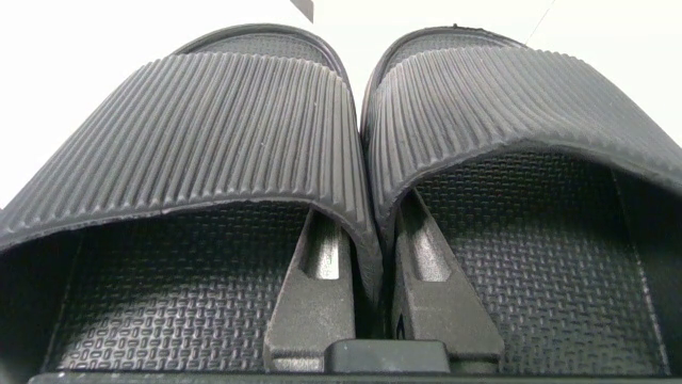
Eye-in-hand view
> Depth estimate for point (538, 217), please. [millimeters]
approx. 113 millimeters
